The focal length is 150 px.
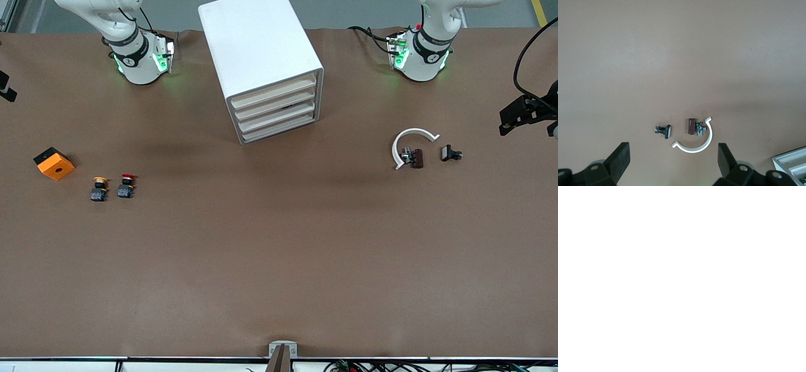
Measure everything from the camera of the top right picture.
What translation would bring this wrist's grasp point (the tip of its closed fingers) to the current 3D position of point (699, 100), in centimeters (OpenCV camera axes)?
(7.8, -4.0, 44.4)

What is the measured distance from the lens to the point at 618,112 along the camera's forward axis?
0.628 meters

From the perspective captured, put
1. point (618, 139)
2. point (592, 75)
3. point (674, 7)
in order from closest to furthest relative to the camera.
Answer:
point (674, 7), point (592, 75), point (618, 139)

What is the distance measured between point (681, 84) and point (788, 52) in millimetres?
424

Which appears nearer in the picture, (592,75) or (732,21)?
(732,21)

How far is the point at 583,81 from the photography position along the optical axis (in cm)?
60.9

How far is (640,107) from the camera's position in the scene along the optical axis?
2.040 ft

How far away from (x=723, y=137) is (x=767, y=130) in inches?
7.28

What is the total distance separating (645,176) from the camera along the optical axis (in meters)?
0.673

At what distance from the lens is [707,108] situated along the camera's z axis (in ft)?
2.011

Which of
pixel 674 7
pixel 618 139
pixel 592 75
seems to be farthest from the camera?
pixel 618 139

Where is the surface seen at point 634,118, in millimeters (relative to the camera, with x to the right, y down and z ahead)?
(-205, 101, 630)

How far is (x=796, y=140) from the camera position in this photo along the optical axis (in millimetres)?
625

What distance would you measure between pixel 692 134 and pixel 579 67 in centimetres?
53.1

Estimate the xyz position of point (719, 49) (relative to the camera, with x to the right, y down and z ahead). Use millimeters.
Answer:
(140, -173, 573)

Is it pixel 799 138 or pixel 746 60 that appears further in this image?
pixel 799 138

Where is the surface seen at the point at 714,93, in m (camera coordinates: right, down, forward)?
(0.126, -0.006, 0.601)

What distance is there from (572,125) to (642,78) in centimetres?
37.4

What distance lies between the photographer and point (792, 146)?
0.630 meters

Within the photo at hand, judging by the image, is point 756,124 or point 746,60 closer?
point 746,60

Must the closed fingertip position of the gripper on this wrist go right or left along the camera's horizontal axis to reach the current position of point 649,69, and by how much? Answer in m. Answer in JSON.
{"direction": "left", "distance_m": 0.123}

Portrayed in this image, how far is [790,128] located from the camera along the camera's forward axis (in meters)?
0.616

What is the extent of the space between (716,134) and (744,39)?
390 millimetres

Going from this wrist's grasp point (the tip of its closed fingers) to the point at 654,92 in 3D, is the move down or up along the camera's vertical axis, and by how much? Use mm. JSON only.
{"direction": "up", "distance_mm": 73}

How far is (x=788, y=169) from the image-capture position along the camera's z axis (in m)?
0.567

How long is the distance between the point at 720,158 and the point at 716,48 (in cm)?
49.4

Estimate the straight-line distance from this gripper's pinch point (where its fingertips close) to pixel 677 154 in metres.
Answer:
0.525
